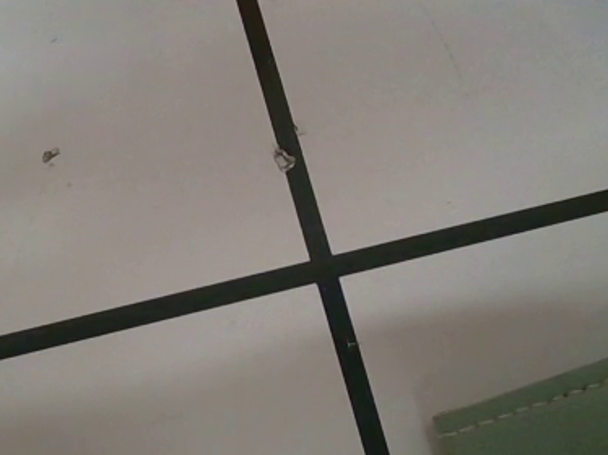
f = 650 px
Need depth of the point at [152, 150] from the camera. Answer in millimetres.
114 mm or so.
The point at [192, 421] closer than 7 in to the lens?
Yes
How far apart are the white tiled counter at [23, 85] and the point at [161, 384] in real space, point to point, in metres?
Approximately 0.059 m.
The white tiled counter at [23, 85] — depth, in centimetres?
Looks like 11.4 cm.
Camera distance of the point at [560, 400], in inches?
About 4.2 in.
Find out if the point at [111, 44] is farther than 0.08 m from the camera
Yes
